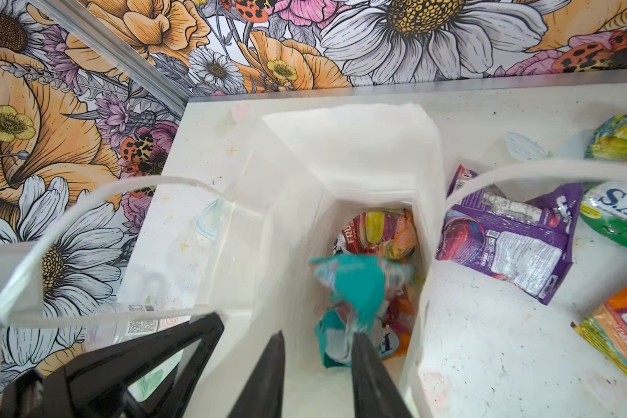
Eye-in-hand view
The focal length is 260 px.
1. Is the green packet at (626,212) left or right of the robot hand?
right
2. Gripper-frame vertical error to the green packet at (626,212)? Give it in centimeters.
5.2 down
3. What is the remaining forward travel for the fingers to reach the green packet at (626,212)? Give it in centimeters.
18.2
